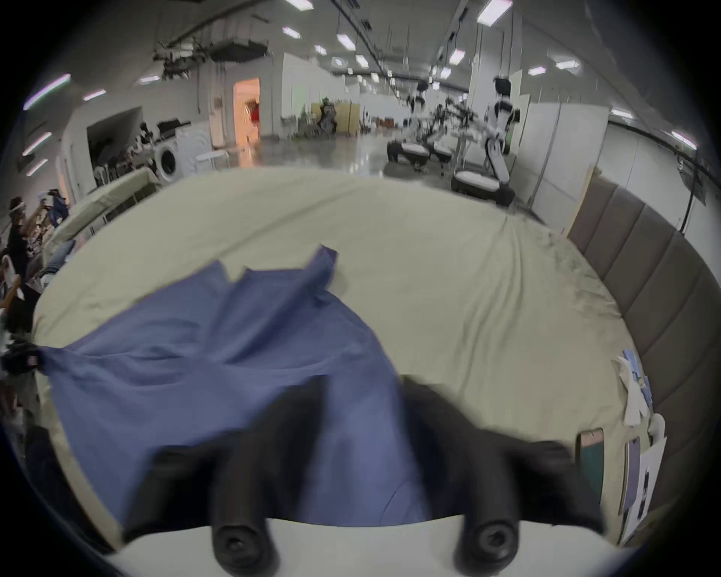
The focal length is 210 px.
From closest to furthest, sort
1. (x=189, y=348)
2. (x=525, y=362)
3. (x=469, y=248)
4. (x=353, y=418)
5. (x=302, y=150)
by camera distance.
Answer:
1. (x=353, y=418)
2. (x=189, y=348)
3. (x=525, y=362)
4. (x=469, y=248)
5. (x=302, y=150)

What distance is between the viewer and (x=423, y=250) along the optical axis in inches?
15.42

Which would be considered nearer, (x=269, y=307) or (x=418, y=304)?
(x=269, y=307)

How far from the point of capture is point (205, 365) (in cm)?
14.9

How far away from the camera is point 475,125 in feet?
4.772

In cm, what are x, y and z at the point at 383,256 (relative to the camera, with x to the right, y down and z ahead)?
(4.0, -5.7, 36.5)

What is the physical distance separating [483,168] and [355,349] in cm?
566.5

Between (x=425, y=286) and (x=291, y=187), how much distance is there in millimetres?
526

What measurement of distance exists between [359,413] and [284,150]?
5467 mm

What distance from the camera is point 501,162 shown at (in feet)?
5.553

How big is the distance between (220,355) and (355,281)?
0.203 meters

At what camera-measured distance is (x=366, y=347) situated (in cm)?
21.9

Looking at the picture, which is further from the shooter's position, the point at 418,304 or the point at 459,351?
the point at 418,304

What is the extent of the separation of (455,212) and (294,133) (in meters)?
7.404

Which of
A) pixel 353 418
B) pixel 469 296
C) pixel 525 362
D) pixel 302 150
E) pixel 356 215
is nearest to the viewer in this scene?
pixel 353 418

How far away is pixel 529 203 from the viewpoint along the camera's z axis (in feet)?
7.728

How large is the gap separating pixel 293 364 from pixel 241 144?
8.230 metres

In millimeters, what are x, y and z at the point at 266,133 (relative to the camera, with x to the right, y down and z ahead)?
(-3149, -5180, 5480)

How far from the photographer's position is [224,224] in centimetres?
41.1

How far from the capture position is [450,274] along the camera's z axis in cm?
34.5

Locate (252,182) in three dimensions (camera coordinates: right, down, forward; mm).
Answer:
(-392, -385, 649)

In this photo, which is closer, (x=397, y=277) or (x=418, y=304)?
(x=418, y=304)

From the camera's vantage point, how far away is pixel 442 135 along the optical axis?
11.957 feet
